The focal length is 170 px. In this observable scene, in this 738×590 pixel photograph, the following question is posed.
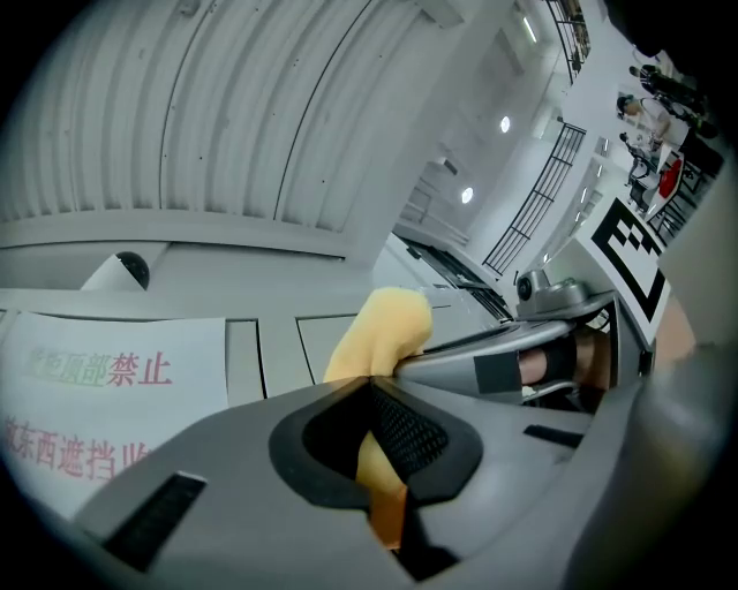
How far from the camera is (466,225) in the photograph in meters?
5.703

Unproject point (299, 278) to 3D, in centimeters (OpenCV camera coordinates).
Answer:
(-37.8, -7.5, 90.7)

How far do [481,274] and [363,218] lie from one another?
5065mm

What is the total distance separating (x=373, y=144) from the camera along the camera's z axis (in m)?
0.949

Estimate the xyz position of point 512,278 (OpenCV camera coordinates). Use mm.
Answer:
(4804, -465, 4868)

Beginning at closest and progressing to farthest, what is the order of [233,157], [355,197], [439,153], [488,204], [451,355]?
1. [451,355]
2. [233,157]
3. [355,197]
4. [439,153]
5. [488,204]

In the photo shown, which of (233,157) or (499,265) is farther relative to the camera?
(499,265)

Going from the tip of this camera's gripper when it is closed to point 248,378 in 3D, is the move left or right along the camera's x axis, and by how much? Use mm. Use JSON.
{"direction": "left", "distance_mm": 82}

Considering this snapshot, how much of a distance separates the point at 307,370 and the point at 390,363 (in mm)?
57

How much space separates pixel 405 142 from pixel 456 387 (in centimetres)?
117.7

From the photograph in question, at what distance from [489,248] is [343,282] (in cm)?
634.8

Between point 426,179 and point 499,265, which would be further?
point 499,265

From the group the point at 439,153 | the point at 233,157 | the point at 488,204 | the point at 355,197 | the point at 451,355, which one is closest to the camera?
the point at 451,355

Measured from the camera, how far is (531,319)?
97 mm

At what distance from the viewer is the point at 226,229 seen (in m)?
0.760

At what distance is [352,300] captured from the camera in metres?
0.191

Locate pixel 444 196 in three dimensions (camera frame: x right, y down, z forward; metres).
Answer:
(2.229, -2.832, 4.539)

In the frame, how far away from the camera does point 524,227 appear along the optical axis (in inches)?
174.47

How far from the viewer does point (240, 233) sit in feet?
2.660

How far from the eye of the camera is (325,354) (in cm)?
12.7

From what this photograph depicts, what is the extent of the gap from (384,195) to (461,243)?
242.92 inches

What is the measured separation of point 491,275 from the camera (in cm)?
465.5

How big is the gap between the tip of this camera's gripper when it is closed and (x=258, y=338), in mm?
89

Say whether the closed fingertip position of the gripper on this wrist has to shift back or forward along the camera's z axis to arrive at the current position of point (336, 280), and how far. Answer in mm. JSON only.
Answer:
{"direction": "forward", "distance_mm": 921}

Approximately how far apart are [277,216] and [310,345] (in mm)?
1174

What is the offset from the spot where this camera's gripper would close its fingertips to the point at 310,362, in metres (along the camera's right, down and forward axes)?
(-0.050, -0.003, 0.007)

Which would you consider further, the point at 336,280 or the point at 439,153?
the point at 439,153
